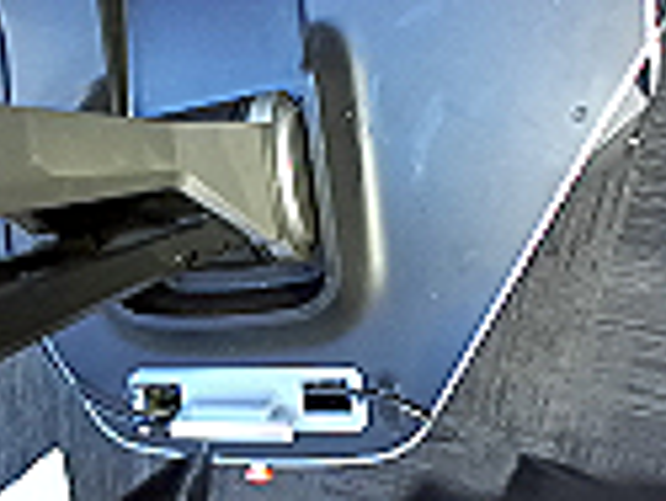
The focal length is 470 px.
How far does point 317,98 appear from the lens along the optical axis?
0.355 m

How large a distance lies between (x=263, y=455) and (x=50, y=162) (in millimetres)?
352

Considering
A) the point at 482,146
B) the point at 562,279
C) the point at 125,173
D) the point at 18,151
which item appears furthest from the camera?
the point at 562,279

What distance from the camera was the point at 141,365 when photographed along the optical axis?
44.2 centimetres

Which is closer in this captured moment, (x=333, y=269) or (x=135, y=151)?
(x=135, y=151)

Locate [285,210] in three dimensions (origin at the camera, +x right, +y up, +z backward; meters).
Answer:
(-0.033, 0.027, -0.318)

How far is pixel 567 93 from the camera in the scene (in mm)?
349

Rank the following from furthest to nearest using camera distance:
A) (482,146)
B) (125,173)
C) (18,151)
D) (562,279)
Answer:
(562,279) → (482,146) → (125,173) → (18,151)

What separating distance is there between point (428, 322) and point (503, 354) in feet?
1.162

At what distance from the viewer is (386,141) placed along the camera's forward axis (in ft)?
1.232

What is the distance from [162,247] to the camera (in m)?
0.222

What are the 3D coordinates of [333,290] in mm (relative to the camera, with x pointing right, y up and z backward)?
(-1, -32, -376)

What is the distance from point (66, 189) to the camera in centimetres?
15.2

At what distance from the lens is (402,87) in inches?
14.53

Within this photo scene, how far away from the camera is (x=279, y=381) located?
16.11 inches

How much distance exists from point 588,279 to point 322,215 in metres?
0.436

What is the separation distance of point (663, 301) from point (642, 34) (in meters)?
0.409

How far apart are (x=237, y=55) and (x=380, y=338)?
0.281m

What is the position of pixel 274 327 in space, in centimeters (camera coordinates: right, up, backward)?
(-5.2, -6.8, -40.4)

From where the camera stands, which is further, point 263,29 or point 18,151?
point 263,29

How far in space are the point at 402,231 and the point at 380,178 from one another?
1.81 inches

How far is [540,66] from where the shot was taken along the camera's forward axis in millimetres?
351

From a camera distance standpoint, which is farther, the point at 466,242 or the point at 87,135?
the point at 466,242
